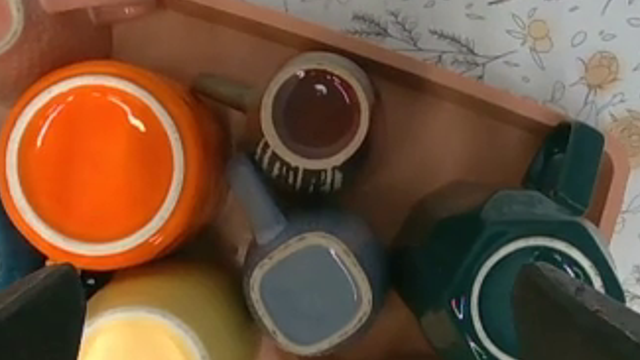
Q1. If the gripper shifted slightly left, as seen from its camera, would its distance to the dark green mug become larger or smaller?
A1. larger

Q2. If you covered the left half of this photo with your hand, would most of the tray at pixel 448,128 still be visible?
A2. yes

